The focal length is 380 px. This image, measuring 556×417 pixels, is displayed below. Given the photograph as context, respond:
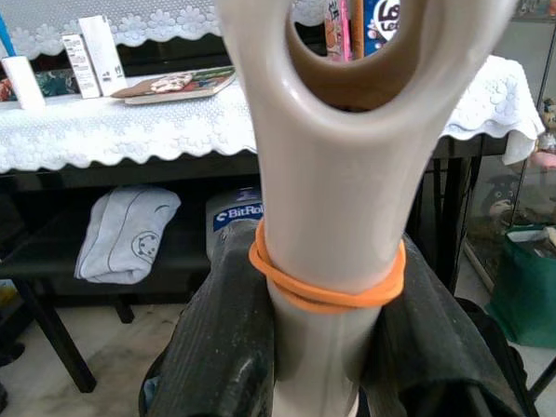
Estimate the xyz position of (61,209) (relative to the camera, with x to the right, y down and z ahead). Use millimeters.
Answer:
(-524, 3, 925)

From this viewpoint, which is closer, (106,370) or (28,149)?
(28,149)

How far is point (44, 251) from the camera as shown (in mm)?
810

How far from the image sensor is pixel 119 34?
33.47 inches

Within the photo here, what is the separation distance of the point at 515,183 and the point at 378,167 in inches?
43.99

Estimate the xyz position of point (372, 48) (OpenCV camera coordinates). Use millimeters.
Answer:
(159, -270, 637)

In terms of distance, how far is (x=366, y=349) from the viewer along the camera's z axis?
7.0cm

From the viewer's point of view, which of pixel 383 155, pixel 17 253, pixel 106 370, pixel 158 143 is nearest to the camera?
pixel 383 155

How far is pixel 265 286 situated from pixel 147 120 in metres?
0.655

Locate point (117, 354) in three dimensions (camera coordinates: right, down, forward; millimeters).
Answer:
(-453, 413, 1072)

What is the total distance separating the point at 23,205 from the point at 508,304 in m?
1.247

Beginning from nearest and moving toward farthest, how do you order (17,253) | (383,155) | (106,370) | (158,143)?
(383,155)
(158,143)
(17,253)
(106,370)

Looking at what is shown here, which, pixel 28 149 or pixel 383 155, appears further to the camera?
pixel 28 149

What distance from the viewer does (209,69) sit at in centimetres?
82.3

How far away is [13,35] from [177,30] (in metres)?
0.380

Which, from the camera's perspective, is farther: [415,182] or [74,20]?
[74,20]

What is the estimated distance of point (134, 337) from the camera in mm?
1124

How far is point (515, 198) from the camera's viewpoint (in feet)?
3.274

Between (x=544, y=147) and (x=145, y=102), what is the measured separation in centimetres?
96.4

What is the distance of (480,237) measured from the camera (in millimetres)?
1177

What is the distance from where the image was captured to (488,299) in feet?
3.506

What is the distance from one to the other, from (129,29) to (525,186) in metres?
1.064

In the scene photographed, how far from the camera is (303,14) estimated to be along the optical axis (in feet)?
2.610
